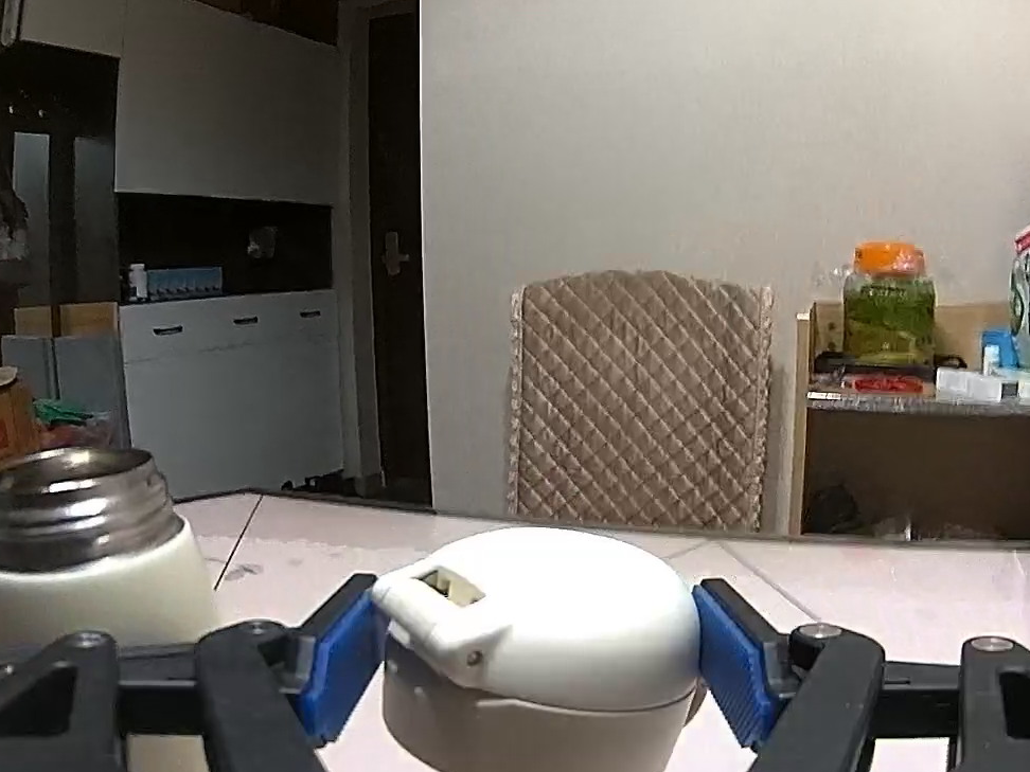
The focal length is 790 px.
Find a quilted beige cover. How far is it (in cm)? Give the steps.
Position in the image: (636, 375)
Edge pixels: (511, 395), (767, 402)
Apparent size = sqrt((767 - 511)^2 + (402 - 395)^2) = 256 px
Physical size ≈ 41.8 cm
Depth = focal length * physical size / apparent size = 790 * 41.8 / 256 = 129.0 cm
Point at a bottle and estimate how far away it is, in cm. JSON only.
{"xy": [83, 533], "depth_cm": 15.3}
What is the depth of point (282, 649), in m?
0.10
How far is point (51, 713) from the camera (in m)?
0.08
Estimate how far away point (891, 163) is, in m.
1.19
